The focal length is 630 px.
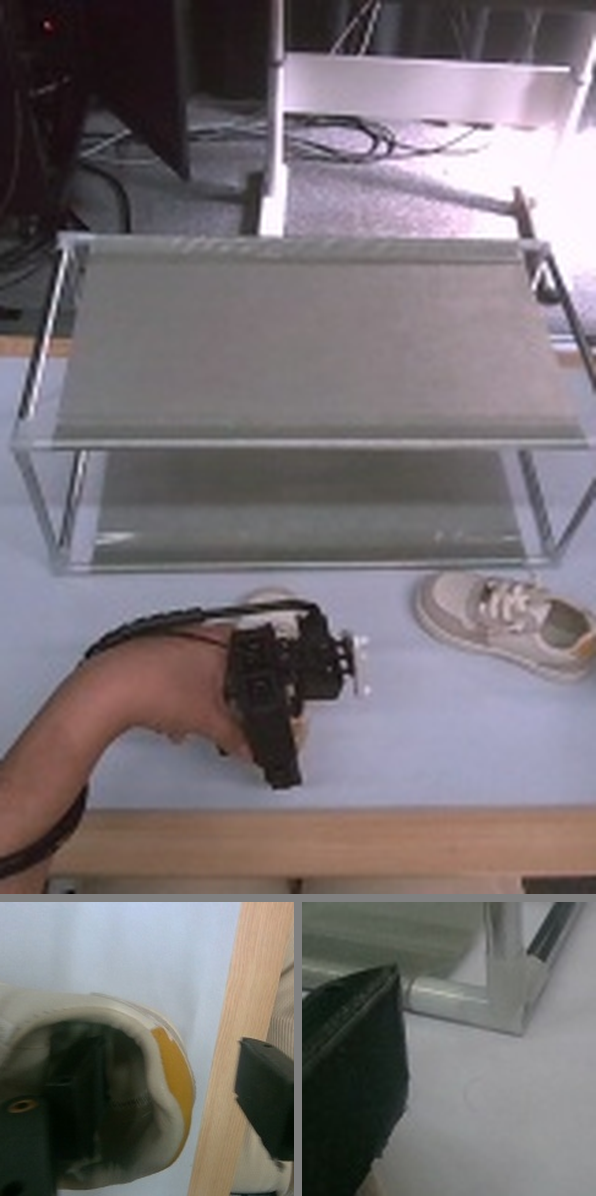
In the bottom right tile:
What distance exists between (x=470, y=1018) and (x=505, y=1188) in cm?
5.8

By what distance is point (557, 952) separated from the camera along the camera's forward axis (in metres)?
0.216

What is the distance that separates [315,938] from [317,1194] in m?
0.171

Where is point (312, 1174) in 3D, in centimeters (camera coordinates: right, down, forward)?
(-1.4, 1.3, 7.4)

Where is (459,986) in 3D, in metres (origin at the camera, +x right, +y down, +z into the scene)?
(0.004, -0.019, 0.192)

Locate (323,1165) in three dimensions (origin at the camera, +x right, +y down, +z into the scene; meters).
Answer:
(-0.013, 0.013, 0.076)

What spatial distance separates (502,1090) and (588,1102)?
0.078 ft

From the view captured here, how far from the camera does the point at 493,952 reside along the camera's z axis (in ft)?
0.570

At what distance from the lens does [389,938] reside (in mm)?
231

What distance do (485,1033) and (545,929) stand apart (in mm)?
55

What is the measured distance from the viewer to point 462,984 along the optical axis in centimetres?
19.4

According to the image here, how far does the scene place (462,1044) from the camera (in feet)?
0.620

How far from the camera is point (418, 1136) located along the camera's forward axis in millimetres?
166

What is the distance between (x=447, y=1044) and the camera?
0.622 ft

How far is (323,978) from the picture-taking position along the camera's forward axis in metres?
0.208

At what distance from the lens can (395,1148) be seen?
0.164 metres
